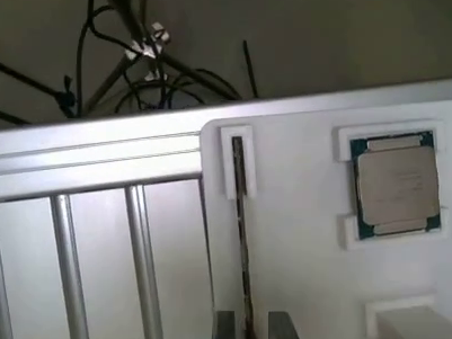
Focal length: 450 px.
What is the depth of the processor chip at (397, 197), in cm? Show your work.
Actual size ≈ 5.1 cm
Endpoints: (391, 135), (401, 232)
Apparent size = √((401 - 391)² + (232 - 135)²) = 98 px
Distance from the camera = focal length × actual size / apparent size = 450 × 5.1 / 98 = 23.4 cm
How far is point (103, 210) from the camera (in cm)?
23.8
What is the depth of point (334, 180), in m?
0.239
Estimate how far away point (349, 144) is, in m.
0.230
